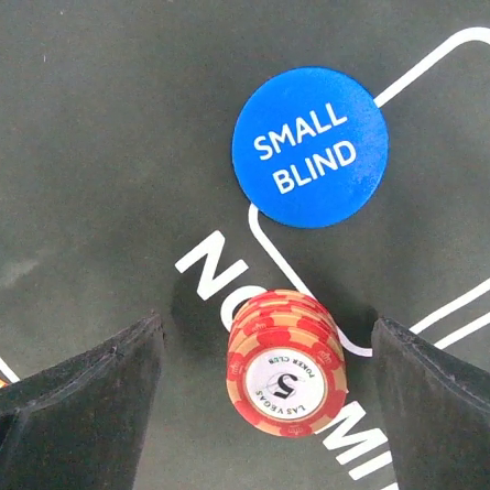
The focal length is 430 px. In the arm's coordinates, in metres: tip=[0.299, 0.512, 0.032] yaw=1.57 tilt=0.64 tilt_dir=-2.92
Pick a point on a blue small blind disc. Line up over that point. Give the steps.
Blue small blind disc: at (311, 148)
Spot straight below the gripper: (266, 325)
Gap right in the picture ≈ 0.014 m
Gap up in the picture ≈ 0.059 m
Picture right, in the arm's axes = (cos(yaw), sin(yaw)) = (cos(1.57), sin(1.57)) = (0.001, 1.000)
Picture up, in the arm's axes = (-sin(yaw), cos(yaw)) = (-1.000, 0.001)
Move = gap right · picture right + gap up · picture up = 0.014 · (0.001, 1.000) + 0.059 · (-1.000, 0.001) = (-0.059, 0.014) m
Goal = tip + move = (0.299, 0.512) + (-0.059, 0.014) = (0.240, 0.526) m
Length of the move = √((-0.059)² + 0.014²) = 0.061 m
Already lined up (within 0.02 m)? 0.061 ≥ 0.02, so no
